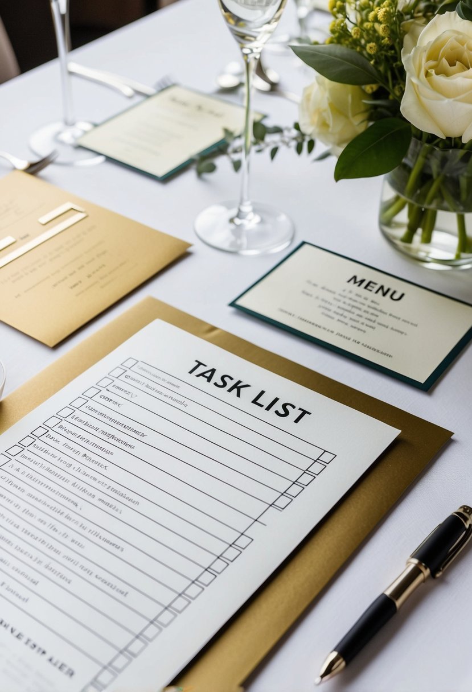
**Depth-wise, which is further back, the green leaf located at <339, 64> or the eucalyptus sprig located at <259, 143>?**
eucalyptus sprig

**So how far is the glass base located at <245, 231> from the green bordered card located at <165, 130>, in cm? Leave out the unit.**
14.6

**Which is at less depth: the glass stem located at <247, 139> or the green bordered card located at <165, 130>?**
glass stem

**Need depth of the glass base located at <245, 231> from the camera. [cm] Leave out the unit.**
73.0

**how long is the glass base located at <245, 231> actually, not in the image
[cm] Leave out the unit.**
6.5

